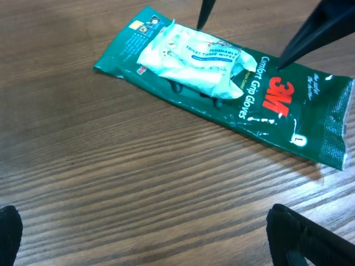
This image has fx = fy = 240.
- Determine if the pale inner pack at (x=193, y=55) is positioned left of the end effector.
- No
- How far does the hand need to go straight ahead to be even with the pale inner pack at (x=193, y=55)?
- 217 millimeters along the approach axis.
